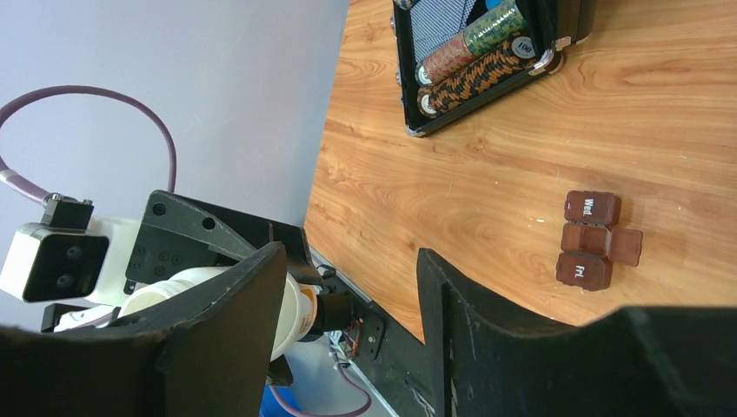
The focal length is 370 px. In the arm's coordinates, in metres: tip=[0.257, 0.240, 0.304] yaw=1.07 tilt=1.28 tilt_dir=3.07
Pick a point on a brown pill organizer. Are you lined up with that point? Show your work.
Brown pill organizer: pixel (597, 245)
Where the gripper would land, going straight down: (617, 261)
Error right in the image ≈ -0.019 m
Error up in the image ≈ 0.014 m
Image right, in the arm's axes = (cos(yaw), sin(yaw)) = (cos(1.07), sin(1.07)) = (0.480, 0.877)
Image up, in the arm's axes = (-sin(yaw), cos(yaw)) = (-0.877, 0.480)
Move = error right × image right + error up × image up = -0.019 × (0.480, 0.877) + 0.014 × (-0.877, 0.480) = (-0.021, -0.010) m
Target = tip + move = (0.257, 0.240) + (-0.021, -0.010) = (0.236, 0.230) m
Distance to move = √((-0.021)² + (-0.010)²) = 0.023 m
Lined up (within 0.02 m)? 0.023 ≥ 0.02, so no
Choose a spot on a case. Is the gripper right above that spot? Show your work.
Case: pixel (559, 19)
Where the gripper would land, going straight down: (617, 261)
Error right in the image ≈ -0.001 m
Error up in the image ≈ 0.194 m
Image right, in the arm's axes = (cos(yaw), sin(yaw)) = (cos(1.07), sin(1.07)) = (0.480, 0.877)
Image up, in the arm's axes = (-sin(yaw), cos(yaw)) = (-0.877, 0.480)
Move = error right × image right + error up × image up = -0.001 × (0.480, 0.877) + 0.194 × (-0.877, 0.480) = (-0.171, 0.092) m
Target = tip + move = (0.257, 0.240) + (-0.171, 0.092) = (0.086, 0.332) m
Distance to move = √((-0.171)² + 0.092²) = 0.194 m
Lined up (within 0.02 m)? 0.194 ≥ 0.02, so no
